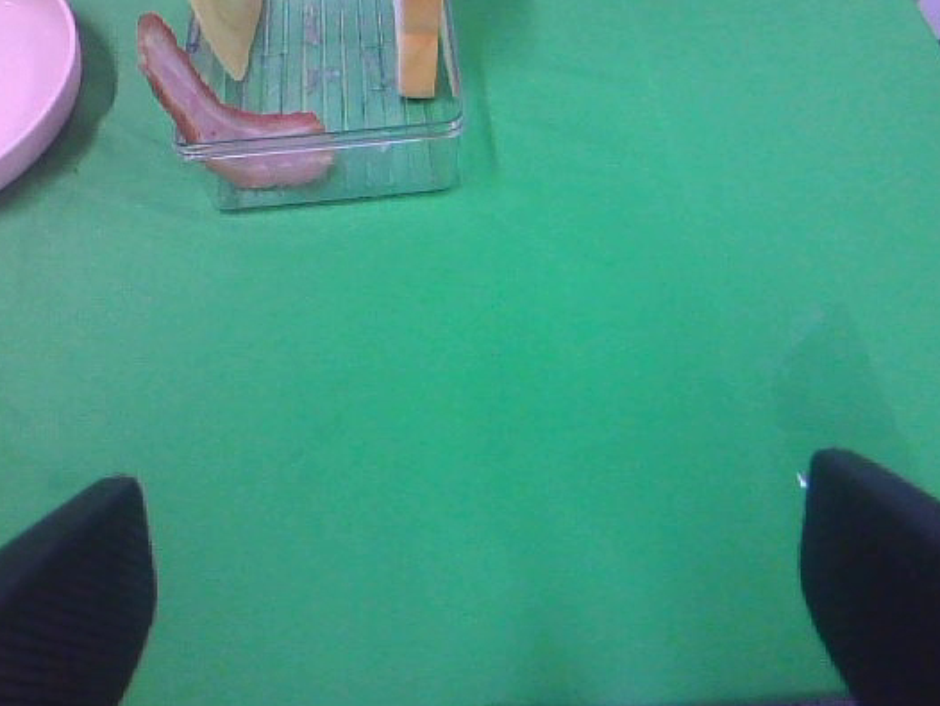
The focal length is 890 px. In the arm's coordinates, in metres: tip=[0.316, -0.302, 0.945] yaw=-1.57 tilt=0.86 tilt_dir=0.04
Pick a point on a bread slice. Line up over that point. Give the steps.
Bread slice: pixel (420, 47)
Where the gripper would land: (468, 684)
Gap right in the picture ≈ -0.023 m
Gap up in the picture ≈ 0.296 m
Picture right, in the arm's axes = (cos(yaw), sin(yaw)) = (cos(-1.57), sin(-1.57)) = (0.001, -1.000)
Picture up, in the arm's axes = (-sin(yaw), cos(yaw)) = (1.000, 0.001)
Move = gap right * picture right + gap up * picture up = -0.023 * (0.001, -1.000) + 0.296 * (1.000, 0.001) = (0.296, 0.023) m
Goal = tip + move = (0.316, -0.302) + (0.296, 0.023) = (0.612, -0.279) m
Length of the move = sqrt(0.296^2 + 0.023^2) = 0.297 m
Lined up already (within 0.02 m)? 0.297 >= 0.02, so no
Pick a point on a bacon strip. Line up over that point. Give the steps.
Bacon strip: pixel (202, 118)
Where the gripper would land: (468, 684)
Gap right in the picture ≈ -0.123 m
Gap up in the picture ≈ 0.242 m
Picture right, in the arm's axes = (cos(yaw), sin(yaw)) = (cos(-1.57), sin(-1.57)) = (0.001, -1.000)
Picture up, in the arm's axes = (-sin(yaw), cos(yaw)) = (1.000, 0.001)
Move = gap right * picture right + gap up * picture up = -0.123 * (0.001, -1.000) + 0.242 * (1.000, 0.001) = (0.242, 0.123) m
Goal = tip + move = (0.316, -0.302) + (0.242, 0.123) = (0.558, -0.179) m
Length of the move = sqrt(0.242^2 + 0.123^2) = 0.271 m
Lined up already (within 0.02 m)? 0.271 >= 0.02, so no
